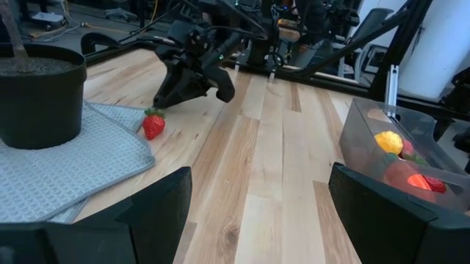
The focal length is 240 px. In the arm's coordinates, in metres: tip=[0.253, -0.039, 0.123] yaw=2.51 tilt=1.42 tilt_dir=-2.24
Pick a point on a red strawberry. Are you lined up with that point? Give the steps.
Red strawberry: pixel (436, 183)
Spot straight below the gripper: below the picture
Offset right in the picture ≈ 0.236 m
Offset up in the picture ≈ 0.122 m
Picture right, in the arm's axes = (cos(yaw), sin(yaw)) = (cos(2.51), sin(2.51)) = (-0.807, 0.590)
Picture up, in the arm's axes = (-sin(yaw), cos(yaw)) = (-0.590, -0.807)
Move = offset right × picture right + offset up × picture up = 0.236 × (-0.807, 0.590) + 0.122 × (-0.590, -0.807) = (-0.262, 0.041) m
Goal = tip + move = (0.253, -0.039) + (-0.262, 0.041) = (-0.009, 0.002) m
Length of the move = √((-0.262)² + 0.041²) = 0.265 m
Lined up (within 0.02 m)? 0.265 ≥ 0.02, so no
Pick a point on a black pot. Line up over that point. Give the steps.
Black pot: pixel (41, 99)
Spot straight below the gripper: below the picture
Offset right in the picture ≈ -0.216 m
Offset up in the picture ≈ 0.158 m
Picture right, in the arm's axes = (cos(yaw), sin(yaw)) = (cos(2.51), sin(2.51)) = (-0.807, 0.590)
Picture up, in the arm's axes = (-sin(yaw), cos(yaw)) = (-0.590, -0.807)
Move = offset right × picture right + offset up × picture up = -0.216 × (-0.807, 0.590) + 0.158 × (-0.590, -0.807) = (0.081, -0.255) m
Goal = tip + move = (0.253, -0.039) + (0.081, -0.255) = (0.334, -0.294) m
Length of the move = √(0.081² + (-0.255)²) = 0.268 m
Lined up before the move (within 0.02 m)? 0.268 ≥ 0.02, so no
